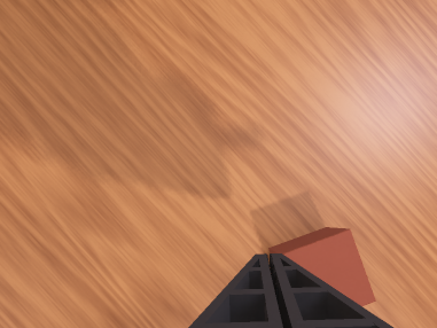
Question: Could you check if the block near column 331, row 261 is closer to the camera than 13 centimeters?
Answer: No.

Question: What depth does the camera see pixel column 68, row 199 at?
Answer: 21.9 centimeters.

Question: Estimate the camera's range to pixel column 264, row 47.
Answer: 23.8 centimeters.

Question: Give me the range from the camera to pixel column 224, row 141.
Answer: 22.7 centimeters.

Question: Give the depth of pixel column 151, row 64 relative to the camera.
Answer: 23.4 centimeters.

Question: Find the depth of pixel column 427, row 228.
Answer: 22.1 centimeters.

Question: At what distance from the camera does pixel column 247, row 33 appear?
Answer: 23.9 centimeters.

